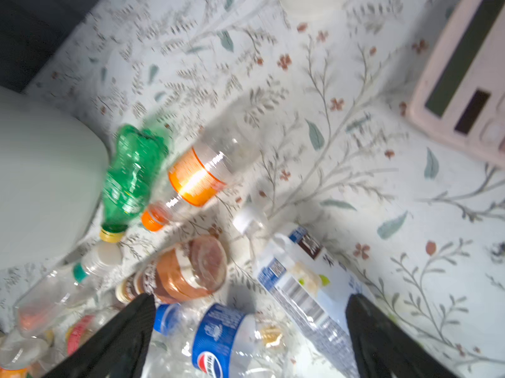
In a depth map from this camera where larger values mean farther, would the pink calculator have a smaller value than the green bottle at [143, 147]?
yes
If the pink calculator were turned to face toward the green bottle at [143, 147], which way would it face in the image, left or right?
left
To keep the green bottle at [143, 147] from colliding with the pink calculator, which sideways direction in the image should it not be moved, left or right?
right
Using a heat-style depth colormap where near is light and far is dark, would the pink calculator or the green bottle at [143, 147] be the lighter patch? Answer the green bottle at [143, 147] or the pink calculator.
the pink calculator
